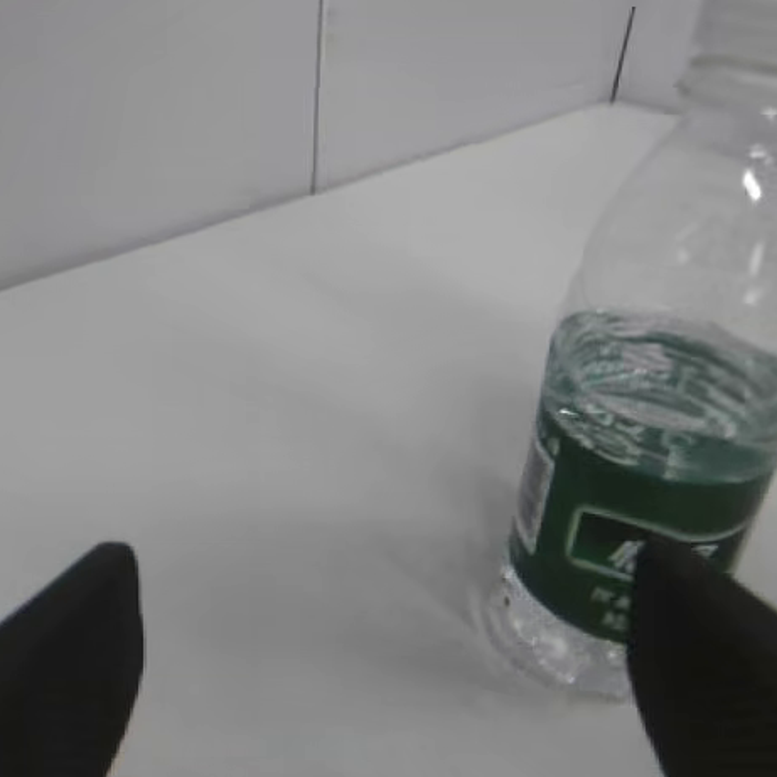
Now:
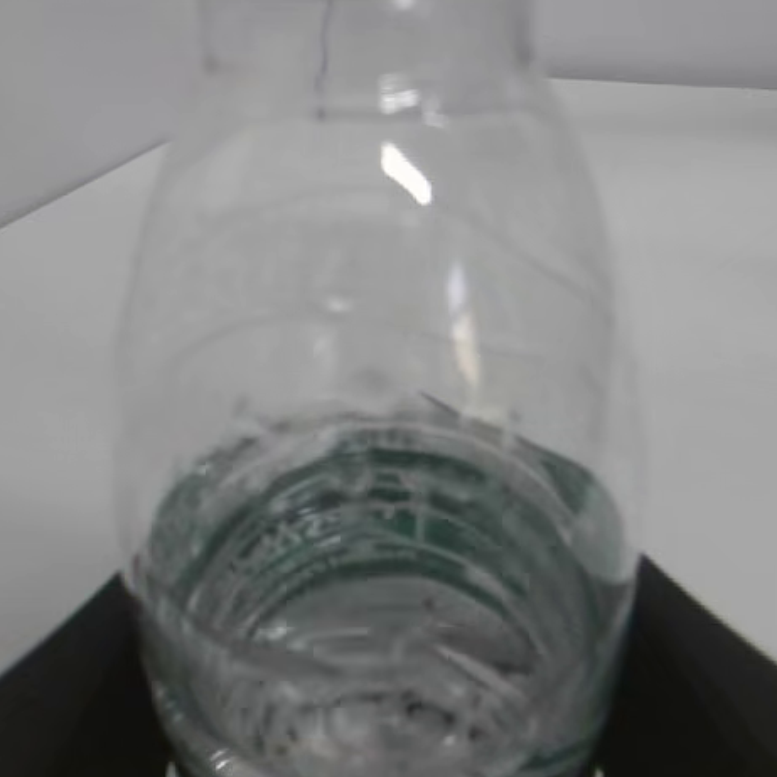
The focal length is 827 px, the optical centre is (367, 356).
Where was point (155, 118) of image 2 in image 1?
[477, 124]
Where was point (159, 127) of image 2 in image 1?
[477, 131]
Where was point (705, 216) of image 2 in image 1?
out of view
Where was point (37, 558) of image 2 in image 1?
[381, 391]
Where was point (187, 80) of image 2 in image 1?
[509, 98]
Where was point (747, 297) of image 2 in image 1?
out of view
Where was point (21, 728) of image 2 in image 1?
on the gripper
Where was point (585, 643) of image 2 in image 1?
on the gripper
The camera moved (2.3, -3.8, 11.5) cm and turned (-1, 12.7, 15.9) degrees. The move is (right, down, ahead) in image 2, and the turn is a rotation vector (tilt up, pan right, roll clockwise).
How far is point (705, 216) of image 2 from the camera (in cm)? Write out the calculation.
Same point in image 1: out of view, so can't triangulate
Depth by eye ≈ 39.5 cm
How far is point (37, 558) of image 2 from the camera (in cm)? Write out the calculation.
Same point in image 1: (381, 391)
Lens distortion: small
With the camera's turn undone = (381, 391) rotated by (1, -12.7, -15.9) degrees = (205, 398)
Parallax in x = 205 − 37 = 168 px
Pixels from centre = 205 − 367 = -162 px
Depth = (focal length × move right − pixels from centre × move ahead) / parallax = (827 × 2.3 − (-162) × 11.5) / 168 = (1902.1 − (-1863)) / 168 = 3765.1 / 168 = 22.4 cm
